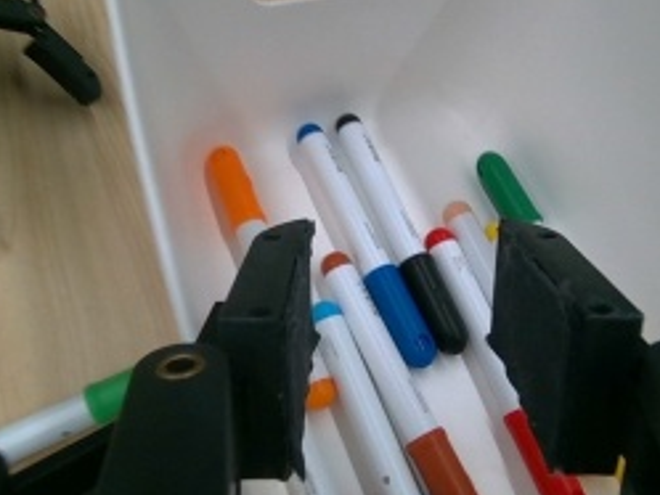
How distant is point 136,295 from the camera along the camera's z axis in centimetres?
26.9

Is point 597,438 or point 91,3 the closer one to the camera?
point 597,438

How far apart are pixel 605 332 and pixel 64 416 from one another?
217 millimetres

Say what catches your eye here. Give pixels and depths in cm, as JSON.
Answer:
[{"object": "green cap", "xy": [510, 186], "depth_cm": 28.2}, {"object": "blue cap", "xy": [398, 318], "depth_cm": 25.0}, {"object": "black cap", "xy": [433, 303], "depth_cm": 25.3}, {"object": "orange-capped marker", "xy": [234, 189], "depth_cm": 27.1}]

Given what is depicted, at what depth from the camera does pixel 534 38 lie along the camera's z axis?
0.826 ft

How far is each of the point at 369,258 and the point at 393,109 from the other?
0.090 metres

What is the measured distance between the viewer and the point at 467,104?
30.3 cm

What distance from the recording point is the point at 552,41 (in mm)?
245

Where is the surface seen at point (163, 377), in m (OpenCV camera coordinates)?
(-0.019, 0.015, 0.068)

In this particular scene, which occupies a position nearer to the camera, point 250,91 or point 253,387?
point 253,387

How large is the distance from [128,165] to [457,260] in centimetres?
17.2

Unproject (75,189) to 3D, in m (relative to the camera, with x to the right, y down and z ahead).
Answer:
(-0.126, -0.029, 0.290)

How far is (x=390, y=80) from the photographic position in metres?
0.296

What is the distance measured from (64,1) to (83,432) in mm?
253

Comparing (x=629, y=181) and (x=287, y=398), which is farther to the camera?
(x=629, y=181)

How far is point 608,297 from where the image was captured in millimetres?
73

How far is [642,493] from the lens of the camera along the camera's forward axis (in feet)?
0.225

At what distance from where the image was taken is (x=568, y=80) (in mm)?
246
